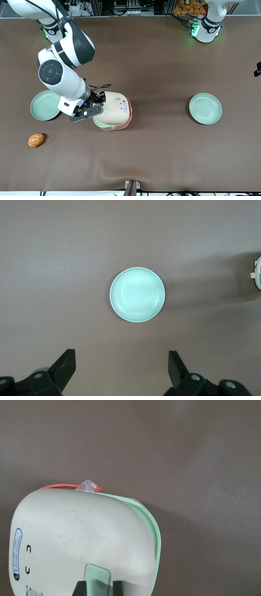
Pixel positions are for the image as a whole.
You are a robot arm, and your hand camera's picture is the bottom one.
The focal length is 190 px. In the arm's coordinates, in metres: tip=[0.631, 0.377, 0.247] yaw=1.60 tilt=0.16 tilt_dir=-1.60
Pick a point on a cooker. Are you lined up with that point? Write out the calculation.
Cooker: at (76, 540)
Going straight down, the gripper lands at: (100, 586)
Offset right in the picture ≈ -0.024 m
Offset up in the picture ≈ 0.035 m
Picture right, in the arm's axes = (cos(yaw), sin(yaw)) = (cos(1.60), sin(1.60)) = (-0.029, 1.000)
Picture up, in the arm's axes = (-sin(yaw), cos(yaw)) = (-1.000, -0.029)
Move = offset right × picture right + offset up × picture up = -0.024 × (-0.029, 1.000) + 0.035 × (-1.000, -0.029) = (-0.034, -0.025) m
Goal = tip + move = (0.631, 0.377) + (-0.034, -0.025) = (0.597, 0.352) m
Distance to move = √((-0.034)² + (-0.025)²) = 0.042 m
Lined up (within 0.02 m)? 0.042 ≥ 0.02, so no
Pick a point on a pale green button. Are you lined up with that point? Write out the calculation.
Pale green button: at (97, 575)
Going straight down, the gripper lands at: (100, 586)
Offset right in the picture ≈ -0.003 m
Offset up in the picture ≈ 0.009 m
Picture right, in the arm's axes = (cos(yaw), sin(yaw)) = (cos(1.60), sin(1.60)) = (-0.029, 1.000)
Picture up, in the arm's axes = (-sin(yaw), cos(yaw)) = (-1.000, -0.029)
Move = offset right × picture right + offset up × picture up = -0.003 × (-0.029, 1.000) + 0.009 × (-1.000, -0.029) = (-0.009, -0.003) m
Goal = tip + move = (0.631, 0.377) + (-0.009, -0.003) = (0.622, 0.374) m
Distance to move = √((-0.009)² + (-0.003)²) = 0.009 m
Lined up (within 0.02 m)? 0.009 < 0.02, so yes
